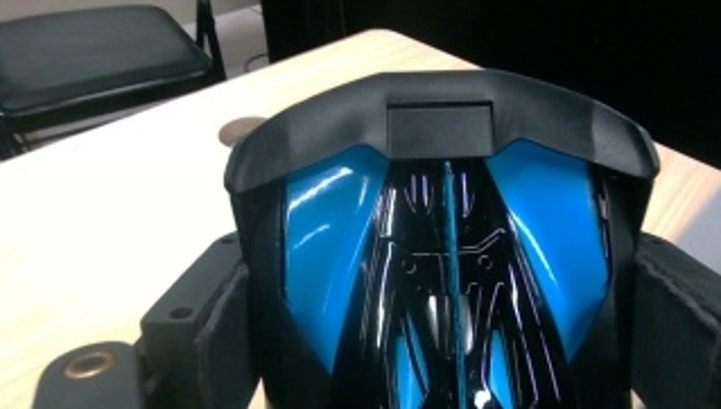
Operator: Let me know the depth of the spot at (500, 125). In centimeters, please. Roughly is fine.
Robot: It's roughly 8 cm from the lens.
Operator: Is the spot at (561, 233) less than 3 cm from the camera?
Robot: No.
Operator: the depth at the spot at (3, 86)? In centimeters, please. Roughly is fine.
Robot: About 89 cm.
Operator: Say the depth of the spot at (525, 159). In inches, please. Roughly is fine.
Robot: It's 3 in away.
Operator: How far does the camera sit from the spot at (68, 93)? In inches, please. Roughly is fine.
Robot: It's about 35 in away.
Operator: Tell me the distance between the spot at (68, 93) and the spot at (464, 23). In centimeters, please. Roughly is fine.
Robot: Looks like 77 cm.
